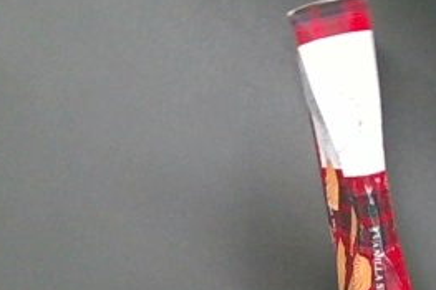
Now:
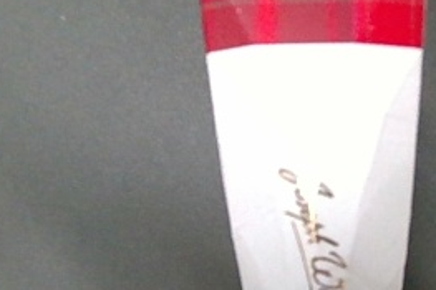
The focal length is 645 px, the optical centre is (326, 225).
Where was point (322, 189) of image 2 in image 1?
[345, 86]
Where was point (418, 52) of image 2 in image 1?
[369, 31]
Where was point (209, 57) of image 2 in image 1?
[300, 47]
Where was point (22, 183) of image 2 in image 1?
[199, 129]
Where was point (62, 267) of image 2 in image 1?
[225, 167]
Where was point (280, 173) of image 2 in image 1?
[330, 83]
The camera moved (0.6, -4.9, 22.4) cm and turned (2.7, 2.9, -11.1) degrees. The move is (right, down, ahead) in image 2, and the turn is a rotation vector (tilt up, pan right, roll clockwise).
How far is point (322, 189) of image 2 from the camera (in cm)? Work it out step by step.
In image 1: (345, 86)
Lens distortion: small
With the camera's turn undone = (345, 86) rotated by (-2.7, -2.9, 11.1) degrees = (336, 121)
Parallax in y = 121 - 189 = -68 px
Pixels from centre = 121 - 225 = -104 px
Depth = (focal length * move down - pixels from centre * move ahead) / parallax = (645 * (-4.9) - (-104) * 22.4) / (-68) = (-3160.5 - (-2329.6)) / (-68) = -830.9 / (-68) = 12.2 cm
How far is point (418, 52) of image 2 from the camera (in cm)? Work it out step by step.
In image 1: (369, 31)
Lens distortion: small
With the camera's turn undone = (369, 31) rotated by (-2.7, -2.9, 11.1) degrees = (369, 73)
Parallax in x = 369 - 418 = -49 px
Pixels from centre = 369 - 326 = 43 px
Depth = (focal length * move right - pixels from centre * move ahead) / parallax = (645 * 0.6 - 43 * 22.4) / (-49) = (387 - 963.2) / (-49) = -576.2 / (-49) = 11.8 cm
